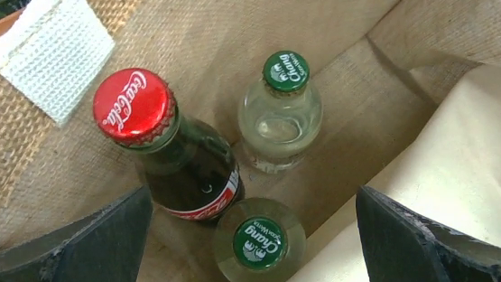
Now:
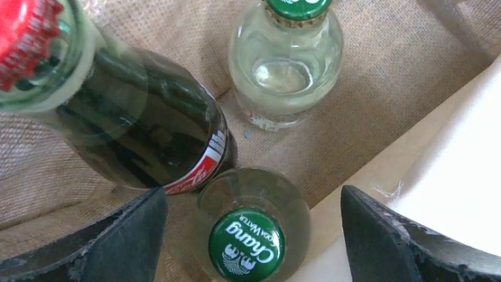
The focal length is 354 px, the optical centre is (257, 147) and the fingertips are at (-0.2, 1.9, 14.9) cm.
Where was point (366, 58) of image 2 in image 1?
[345, 113]
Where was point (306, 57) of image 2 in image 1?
[295, 114]
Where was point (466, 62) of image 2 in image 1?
[425, 113]
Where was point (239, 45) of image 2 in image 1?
[246, 108]
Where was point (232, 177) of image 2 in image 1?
[244, 204]
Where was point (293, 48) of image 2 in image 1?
[285, 109]
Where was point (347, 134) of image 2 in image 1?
[334, 174]
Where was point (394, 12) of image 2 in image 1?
[365, 77]
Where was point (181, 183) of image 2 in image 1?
[209, 207]
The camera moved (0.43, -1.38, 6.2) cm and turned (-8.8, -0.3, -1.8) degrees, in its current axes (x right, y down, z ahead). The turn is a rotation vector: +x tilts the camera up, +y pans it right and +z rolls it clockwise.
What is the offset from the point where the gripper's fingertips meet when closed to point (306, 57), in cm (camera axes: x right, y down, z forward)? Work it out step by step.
Match in image 1: (295, 114)
Lens distortion: small
With the camera's turn undone = (295, 114) rotated by (8.8, 0.3, 1.8) degrees = (300, 59)
Parallax in x = 300 − 306 = -6 px, too small to triangulate
Depth by eye ≈ 16.6 cm
Right of the camera = (x − centre x) × depth / focal length = (306 − 257) × 16.6 / 354 = 2.3 cm
Down from the camera = (y − centre y) × depth / focal length = (57 − 147) × 16.6 / 354 = -4.2 cm
From the fingertips = (right, down, depth) − fingertips = (2.3, -4.2, 16.6) − (-0.2, 1.9, 14.9) = (2.5, -6.1, 1.7) cm
If I closed now, would that point be between the fingertips? no
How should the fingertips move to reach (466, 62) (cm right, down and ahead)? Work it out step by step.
Match in image 1: (425, 113)
Lens distortion: small
With the camera's turn undone = (425, 113) rotated by (8.8, 0.3, 1.8) degrees = (434, 62)
Parallax in x = 434 − 466 = -32 px
Pixels from centre = 434 − 257 = 177 px
Depth = (focal length × move right − pixels from centre × move ahead) / parallax = (354 × 0.43 − 177 × 6.2) / (-32) = (152.22 − 1097.4) / (-32) = -945.18 / (-32) = 29.5 cm
Right of the camera ≈ 17.6 cm
Down from the camera ≈ -7.2 cm
From the fingertips = (right, down, depth) − fingertips = (17.6, -7.2, 29.5) − (-0.2, 1.9, 14.9) = (17.8, -9.1, 14.6) cm
If I closed now, would that point be between the fingertips? no
